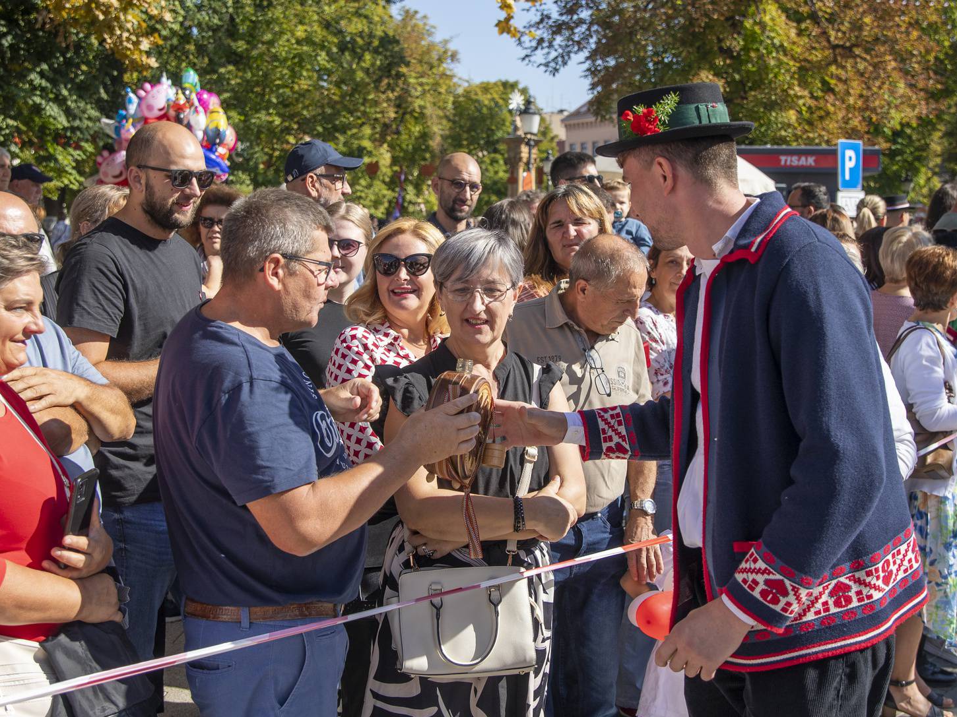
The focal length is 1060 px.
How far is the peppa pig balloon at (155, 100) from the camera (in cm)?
643.0
